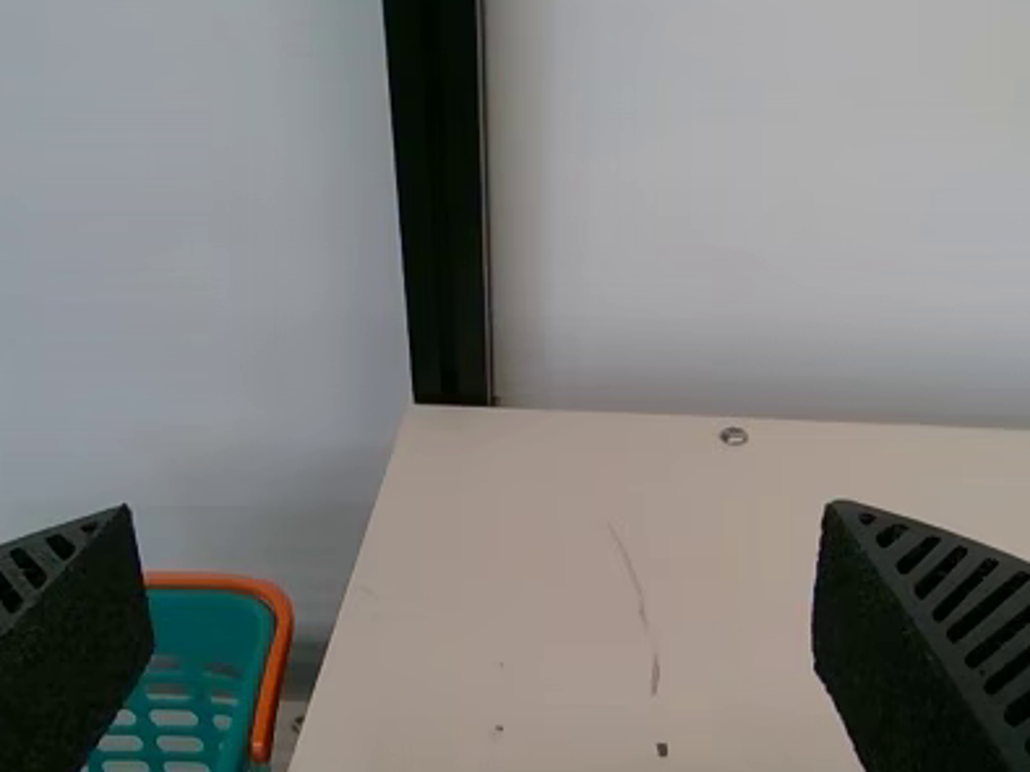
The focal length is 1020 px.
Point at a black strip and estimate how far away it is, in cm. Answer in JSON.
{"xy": [449, 191], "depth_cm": 47.4}
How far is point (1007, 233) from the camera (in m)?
0.515
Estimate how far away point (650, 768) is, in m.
0.354
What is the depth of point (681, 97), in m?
0.481
